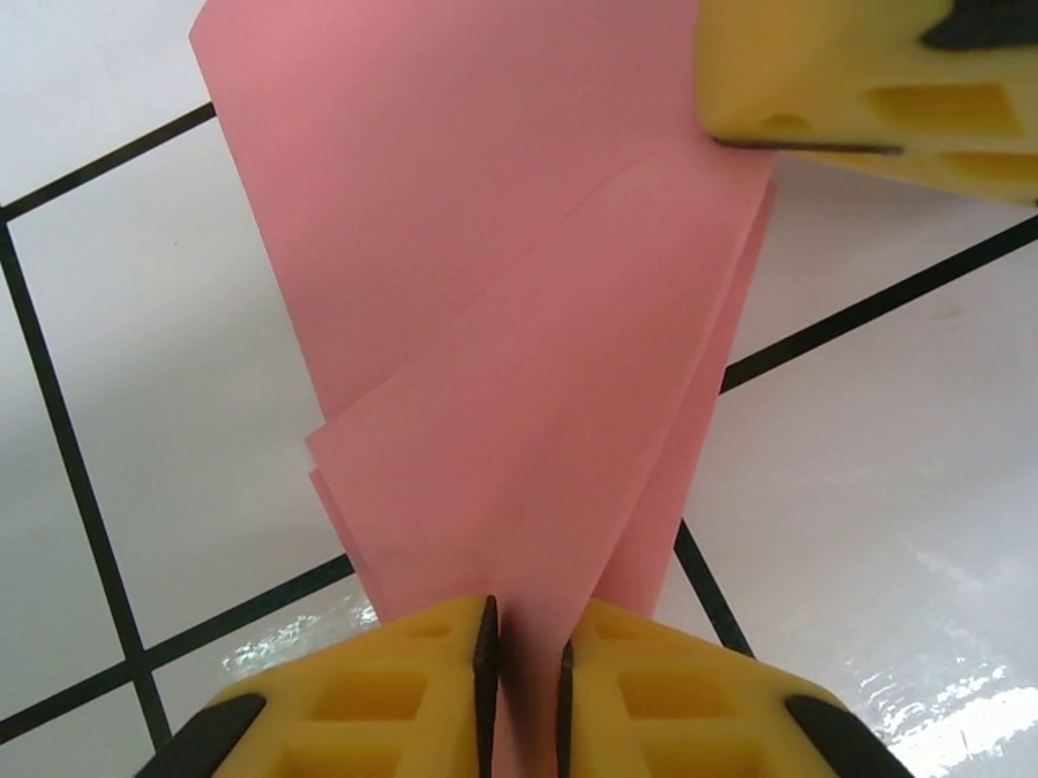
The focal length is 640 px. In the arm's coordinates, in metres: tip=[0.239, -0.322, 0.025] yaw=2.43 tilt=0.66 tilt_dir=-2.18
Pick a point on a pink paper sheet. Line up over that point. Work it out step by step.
Pink paper sheet: at (521, 326)
Where the gripper would land: (532, 608)
Offset right in the image ≈ -0.001 m
Offset up in the image ≈ 0.049 m
Image right, in the arm's axes = (cos(yaw), sin(yaw)) = (cos(2.43), sin(2.43)) = (-0.757, 0.653)
Image up, in the arm's axes = (-sin(yaw), cos(yaw)) = (-0.653, -0.757)
Move = offset right × image right + offset up × image up = -0.001 × (-0.757, 0.653) + 0.049 × (-0.653, -0.757) = (-0.031, -0.038) m
Goal = tip + move = (0.239, -0.322) + (-0.031, -0.038) = (0.208, -0.360) m
Distance to move = √((-0.031)² + (-0.038)²) = 0.049 m
Lined up before moving (within 0.02 m)? 0.049 ≥ 0.02, so no
